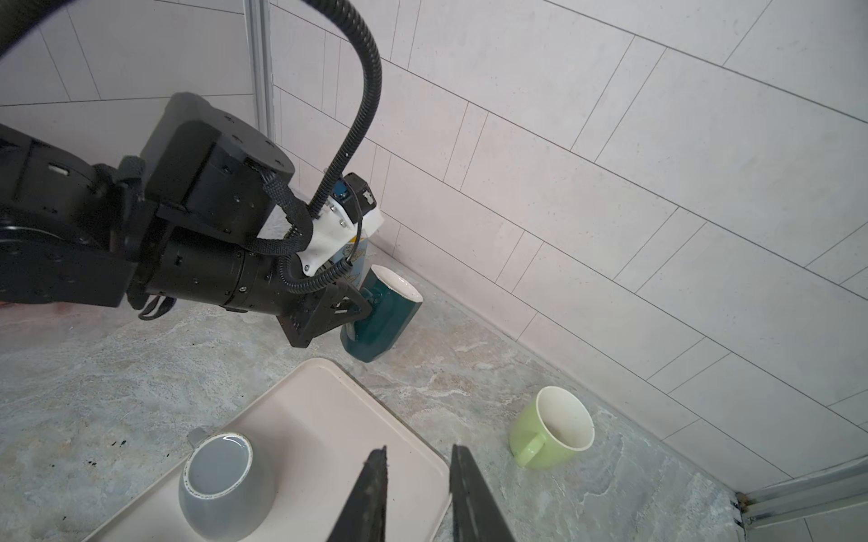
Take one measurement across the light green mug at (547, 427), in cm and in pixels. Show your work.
Real size ≈ 11.9 cm
Edge pixels: (510, 448), (585, 407)
Size in the image = √((585 - 510)² + (448 - 407)²) = 85 px
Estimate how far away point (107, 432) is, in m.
0.35
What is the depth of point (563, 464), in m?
0.47
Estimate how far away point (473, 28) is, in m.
0.44
